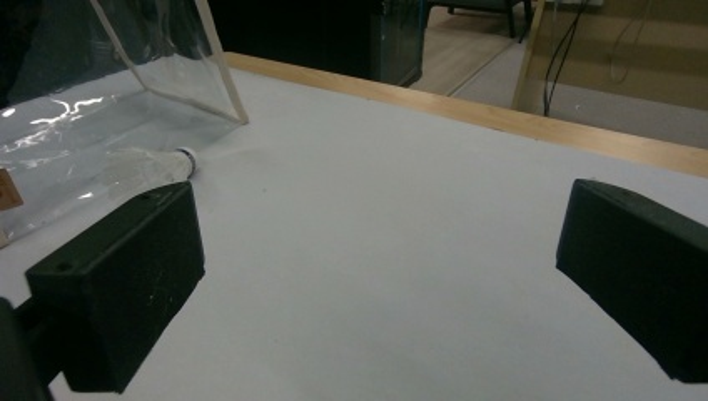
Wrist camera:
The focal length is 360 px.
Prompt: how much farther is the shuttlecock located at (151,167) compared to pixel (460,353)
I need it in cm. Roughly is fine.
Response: 12 cm

